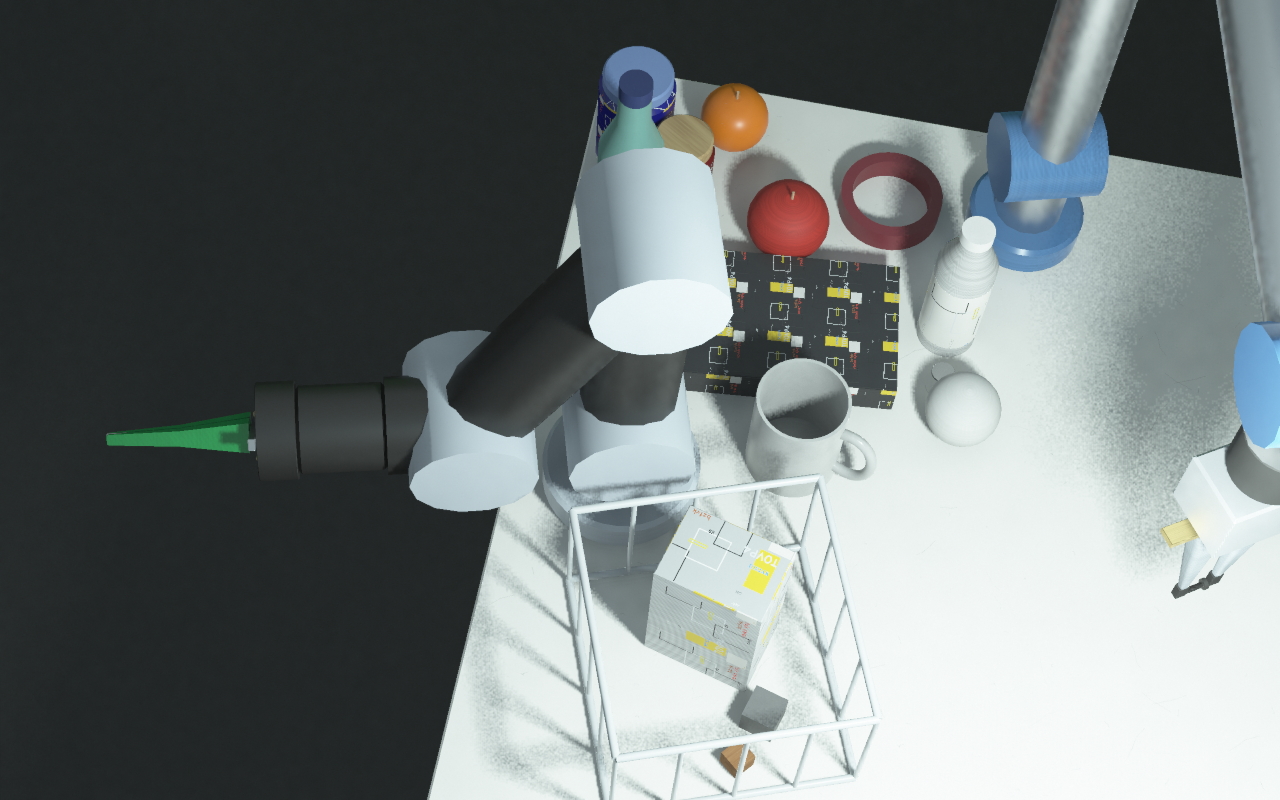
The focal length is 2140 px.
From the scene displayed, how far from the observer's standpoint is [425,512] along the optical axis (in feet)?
8.974

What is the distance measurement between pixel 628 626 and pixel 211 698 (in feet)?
3.041

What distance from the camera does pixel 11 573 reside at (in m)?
2.667

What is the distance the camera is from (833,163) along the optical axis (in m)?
2.095

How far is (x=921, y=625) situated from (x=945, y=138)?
0.527m

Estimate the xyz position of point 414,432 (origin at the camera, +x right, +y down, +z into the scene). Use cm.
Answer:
(-18.4, 2.7, 174.8)

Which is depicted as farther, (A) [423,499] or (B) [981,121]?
(B) [981,121]

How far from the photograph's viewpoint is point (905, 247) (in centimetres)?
204.8

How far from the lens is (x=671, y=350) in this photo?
1.613 m

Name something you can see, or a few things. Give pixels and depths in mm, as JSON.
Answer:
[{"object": "book", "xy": [805, 325], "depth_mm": 1962}, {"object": "coin", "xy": [941, 370], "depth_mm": 1983}]

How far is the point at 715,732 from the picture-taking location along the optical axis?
180.0 centimetres

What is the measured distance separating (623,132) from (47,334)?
1237 mm

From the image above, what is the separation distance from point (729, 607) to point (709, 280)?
0.295 m

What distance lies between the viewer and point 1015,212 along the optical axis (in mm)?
2004

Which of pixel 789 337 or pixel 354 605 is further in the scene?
pixel 354 605

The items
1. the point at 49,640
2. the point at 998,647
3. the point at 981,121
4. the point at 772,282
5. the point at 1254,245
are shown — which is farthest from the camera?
the point at 981,121

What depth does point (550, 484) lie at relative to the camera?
1870 mm

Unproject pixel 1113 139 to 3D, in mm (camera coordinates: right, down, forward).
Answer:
(682, -375, 3080)
